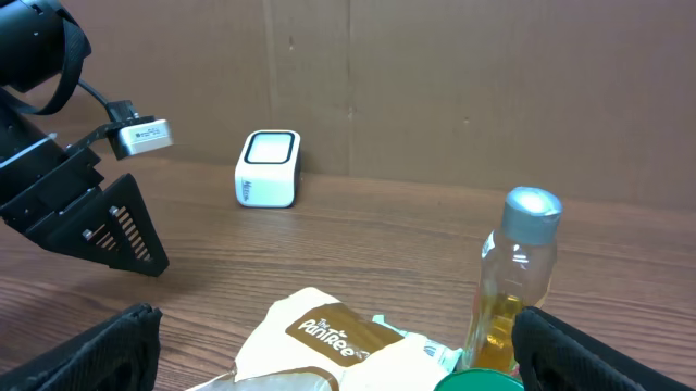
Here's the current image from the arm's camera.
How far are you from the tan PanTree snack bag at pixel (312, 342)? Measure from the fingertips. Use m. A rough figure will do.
Around 0.17 m
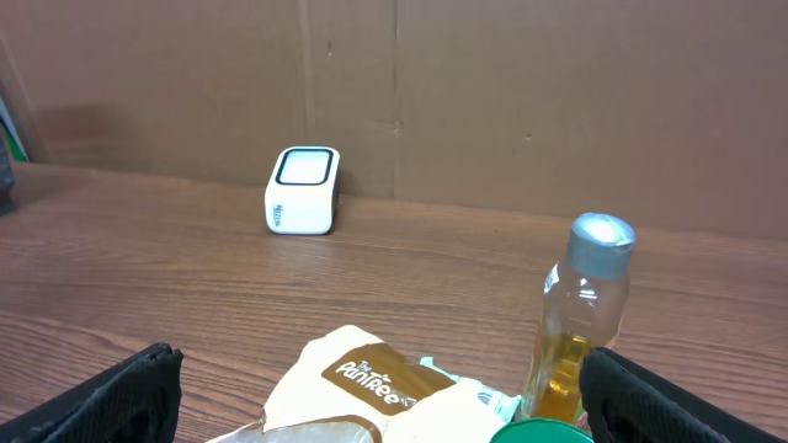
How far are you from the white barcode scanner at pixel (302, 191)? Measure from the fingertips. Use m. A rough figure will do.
Around 0.45 m
